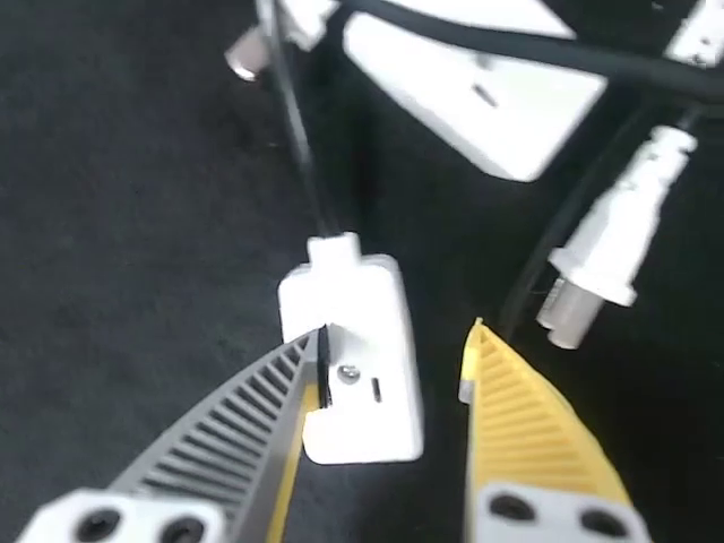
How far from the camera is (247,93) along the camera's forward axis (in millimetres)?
127

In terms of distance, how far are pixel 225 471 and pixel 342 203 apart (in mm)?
71

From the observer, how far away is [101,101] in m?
0.129

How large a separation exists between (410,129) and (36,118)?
3.71 inches

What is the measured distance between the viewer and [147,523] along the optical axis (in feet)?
0.227

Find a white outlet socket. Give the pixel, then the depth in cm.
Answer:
[356, 373], 12.1 cm

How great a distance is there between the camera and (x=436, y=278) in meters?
0.134

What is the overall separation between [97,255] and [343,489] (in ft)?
0.309

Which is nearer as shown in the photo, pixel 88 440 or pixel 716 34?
pixel 716 34

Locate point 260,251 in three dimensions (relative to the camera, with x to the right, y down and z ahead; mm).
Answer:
(-23, -3, 135)

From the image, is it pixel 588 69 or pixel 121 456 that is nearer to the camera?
pixel 588 69

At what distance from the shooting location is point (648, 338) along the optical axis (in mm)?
134

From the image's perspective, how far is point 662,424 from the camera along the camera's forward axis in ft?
0.457

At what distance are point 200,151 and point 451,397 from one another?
9.3 centimetres

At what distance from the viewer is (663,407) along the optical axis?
0.453 ft

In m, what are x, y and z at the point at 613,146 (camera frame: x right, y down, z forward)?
(0.064, -0.029, 0.125)

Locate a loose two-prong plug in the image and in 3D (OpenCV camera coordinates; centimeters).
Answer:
(610,253), at (6.1, -0.3, 12.1)

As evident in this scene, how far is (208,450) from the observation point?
0.087 metres
